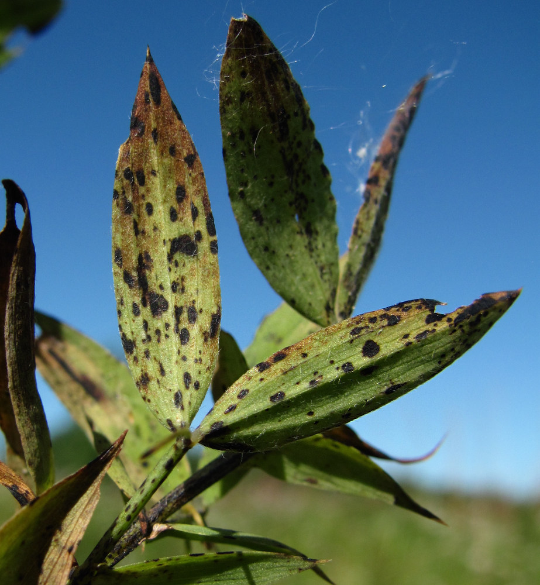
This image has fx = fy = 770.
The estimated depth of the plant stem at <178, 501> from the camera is 0.095 m.
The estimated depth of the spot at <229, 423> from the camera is 0.082 m.
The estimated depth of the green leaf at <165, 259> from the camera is 0.088 m.
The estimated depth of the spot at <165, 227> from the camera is 0.087 m.
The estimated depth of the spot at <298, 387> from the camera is 0.082 m.
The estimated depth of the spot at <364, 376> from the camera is 0.081 m.
